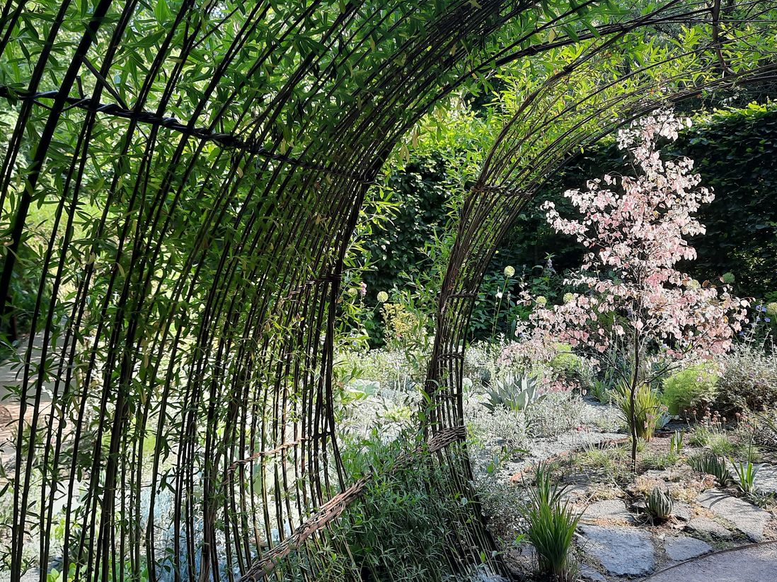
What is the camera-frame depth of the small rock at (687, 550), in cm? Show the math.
Edges: (664, 549), (711, 547)
True size across the view ≈ 22.5 cm
Size in the image = √((711 - 664)² + (549 - 547)²) = 47 px
Focal length ≈ 690 px
Depth = focal length · true size / size in the image = 690 · 22.5 / 47 = 330.3 cm
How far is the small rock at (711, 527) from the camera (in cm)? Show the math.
Edges: (688, 521), (731, 537)
True size across the view ≈ 23.1 cm
Size in the image = √((731 - 688)² + (537 - 521)²) = 46 px
Depth = focal length · true size / size in the image = 690 · 23.1 / 46 = 346.5 cm
